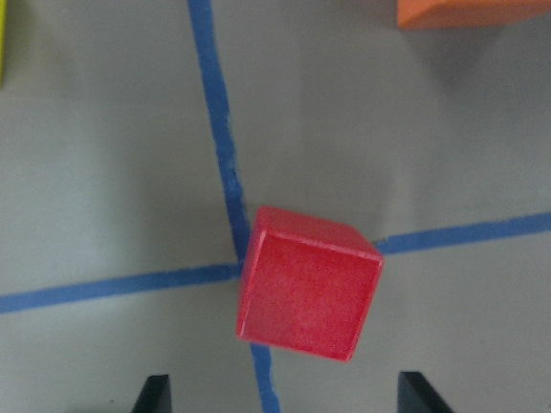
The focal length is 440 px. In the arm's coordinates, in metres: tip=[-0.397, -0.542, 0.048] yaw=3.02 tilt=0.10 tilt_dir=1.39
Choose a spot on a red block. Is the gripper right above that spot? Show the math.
Red block: pixel (312, 271)
Spot straight below the gripper: (273, 313)
Error right in the image ≈ 0.013 m
Error up in the image ≈ 0.038 m
Image right, in the arm's axes = (cos(yaw), sin(yaw)) = (cos(3.02), sin(3.02)) = (-0.993, 0.121)
Image up, in the arm's axes = (-sin(yaw), cos(yaw)) = (-0.121, -0.993)
Move = error right · image right + error up · image up = 0.013 · (-0.993, 0.121) + 0.038 · (-0.121, -0.993) = (-0.018, -0.036) m
Target = tip + move = (-0.397, -0.542) + (-0.018, -0.036) = (-0.415, -0.578) m
Distance to move = √((-0.018)² + (-0.036)²) = 0.040 m
Lined up (within 0.02 m)? 0.040 ≥ 0.02, so no
